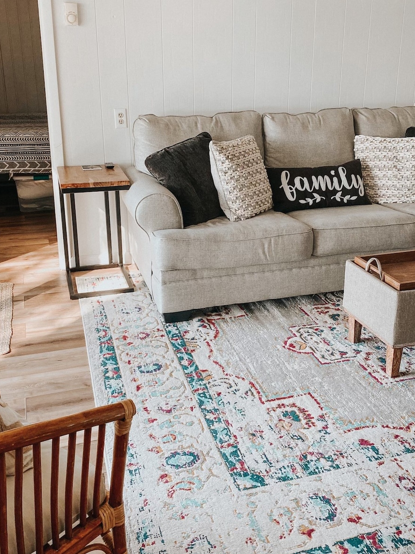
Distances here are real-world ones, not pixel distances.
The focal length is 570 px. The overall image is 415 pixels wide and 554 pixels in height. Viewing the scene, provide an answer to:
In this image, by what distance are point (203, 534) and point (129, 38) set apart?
118 inches

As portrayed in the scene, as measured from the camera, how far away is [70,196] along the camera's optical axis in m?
3.72

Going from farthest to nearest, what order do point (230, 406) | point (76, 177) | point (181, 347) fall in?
point (76, 177)
point (181, 347)
point (230, 406)

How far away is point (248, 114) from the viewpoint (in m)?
3.75

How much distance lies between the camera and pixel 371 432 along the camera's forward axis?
87.5 inches

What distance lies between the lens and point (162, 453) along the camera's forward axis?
2136 millimetres

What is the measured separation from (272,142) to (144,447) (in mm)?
2275

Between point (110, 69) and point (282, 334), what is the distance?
79.8 inches

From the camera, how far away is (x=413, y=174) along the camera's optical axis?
369 centimetres

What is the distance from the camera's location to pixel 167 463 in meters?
2.08

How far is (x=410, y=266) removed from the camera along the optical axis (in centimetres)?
274

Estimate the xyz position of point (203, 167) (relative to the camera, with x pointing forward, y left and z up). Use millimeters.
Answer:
(3304, 24, 639)

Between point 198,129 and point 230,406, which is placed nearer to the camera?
point 230,406

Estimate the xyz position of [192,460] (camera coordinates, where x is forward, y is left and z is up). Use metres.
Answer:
(2.09, 0.05, -0.66)

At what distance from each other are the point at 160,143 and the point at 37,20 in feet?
14.4

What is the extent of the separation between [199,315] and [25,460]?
1967 mm

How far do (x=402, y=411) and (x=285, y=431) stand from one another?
51 cm

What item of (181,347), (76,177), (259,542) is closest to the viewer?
(259,542)

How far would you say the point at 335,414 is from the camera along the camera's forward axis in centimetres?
233

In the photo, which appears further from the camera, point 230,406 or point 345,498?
point 230,406

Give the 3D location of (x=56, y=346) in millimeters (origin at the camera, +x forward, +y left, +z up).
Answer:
(2927, 762, -347)

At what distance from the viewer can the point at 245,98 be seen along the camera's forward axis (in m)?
3.95
